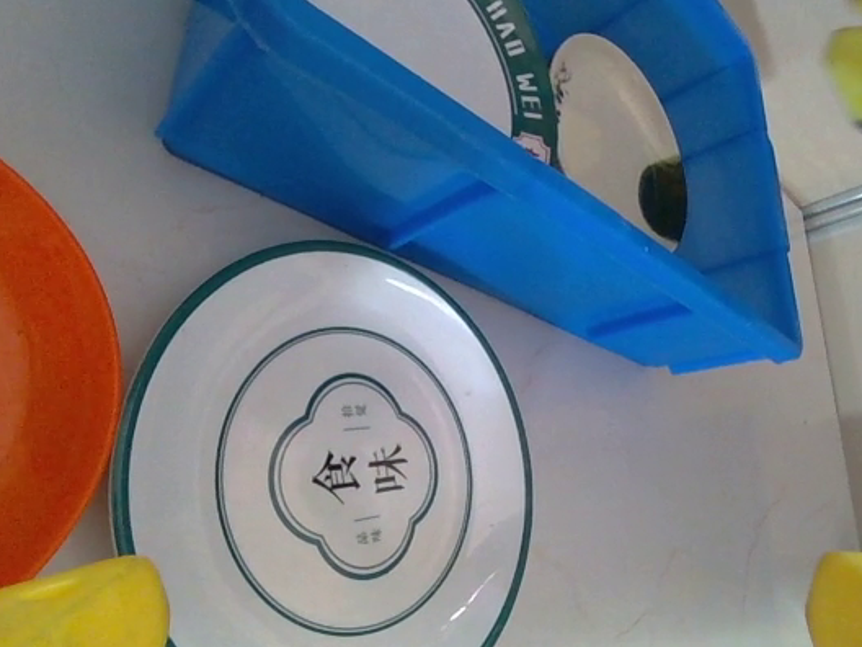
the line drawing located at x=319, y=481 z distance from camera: 23.7 cm
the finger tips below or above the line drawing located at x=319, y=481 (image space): below
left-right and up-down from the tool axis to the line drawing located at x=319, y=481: 6.0 cm to the left, 7.5 cm down
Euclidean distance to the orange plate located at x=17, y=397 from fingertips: 15.1 cm
